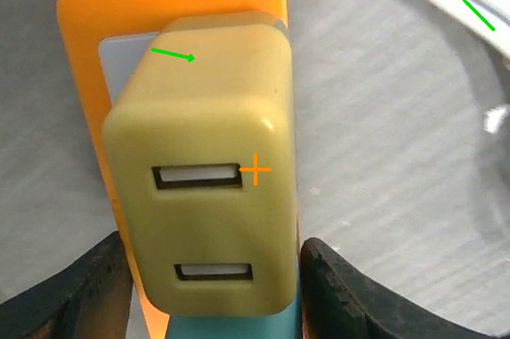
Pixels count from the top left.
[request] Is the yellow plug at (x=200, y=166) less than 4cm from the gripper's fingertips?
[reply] no
